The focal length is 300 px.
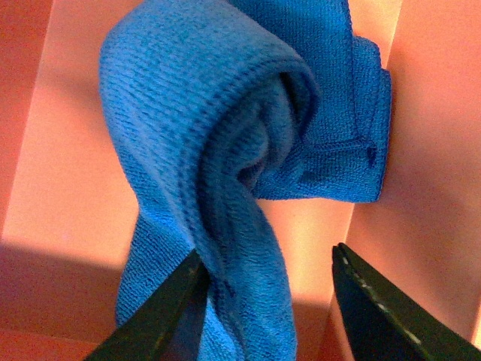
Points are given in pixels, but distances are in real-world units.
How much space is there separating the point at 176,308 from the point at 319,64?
145 mm

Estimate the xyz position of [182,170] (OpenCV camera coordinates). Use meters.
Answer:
(-0.014, -0.003, 0.072)

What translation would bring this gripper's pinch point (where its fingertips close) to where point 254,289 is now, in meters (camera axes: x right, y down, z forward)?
(-0.003, 0.014, 0.004)

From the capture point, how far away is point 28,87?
6.60 inches

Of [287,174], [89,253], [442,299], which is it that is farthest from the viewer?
[89,253]

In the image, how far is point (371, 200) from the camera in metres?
0.169

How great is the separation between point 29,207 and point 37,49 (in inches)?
3.56

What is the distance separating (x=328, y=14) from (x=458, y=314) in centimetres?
15.3

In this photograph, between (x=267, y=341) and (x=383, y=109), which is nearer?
(x=267, y=341)

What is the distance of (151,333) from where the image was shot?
6.2 cm

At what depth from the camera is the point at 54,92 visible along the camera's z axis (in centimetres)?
17.2

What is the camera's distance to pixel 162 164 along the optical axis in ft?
0.246

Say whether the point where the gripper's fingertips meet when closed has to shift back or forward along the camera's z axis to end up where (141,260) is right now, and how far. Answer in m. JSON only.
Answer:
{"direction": "forward", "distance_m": 0.043}

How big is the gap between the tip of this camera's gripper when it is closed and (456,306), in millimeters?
73

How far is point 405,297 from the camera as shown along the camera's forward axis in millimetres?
72

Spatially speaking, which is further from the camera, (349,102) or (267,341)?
(349,102)

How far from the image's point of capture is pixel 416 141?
0.151m

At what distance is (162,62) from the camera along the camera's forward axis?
7.9 centimetres

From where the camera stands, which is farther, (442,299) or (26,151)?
(26,151)

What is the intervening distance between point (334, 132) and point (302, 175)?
1.17 inches

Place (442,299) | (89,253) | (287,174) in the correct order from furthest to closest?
(89,253), (287,174), (442,299)

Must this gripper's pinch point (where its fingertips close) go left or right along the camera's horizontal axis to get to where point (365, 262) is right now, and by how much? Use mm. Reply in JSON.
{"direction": "right", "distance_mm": 29}

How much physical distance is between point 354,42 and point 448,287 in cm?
13.3

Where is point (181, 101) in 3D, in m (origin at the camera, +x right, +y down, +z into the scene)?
(-0.014, -0.020, 0.073)

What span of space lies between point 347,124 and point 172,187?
12.1cm

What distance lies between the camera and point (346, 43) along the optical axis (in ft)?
0.534

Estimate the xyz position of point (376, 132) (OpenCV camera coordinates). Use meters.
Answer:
(0.076, -0.029, 0.167)
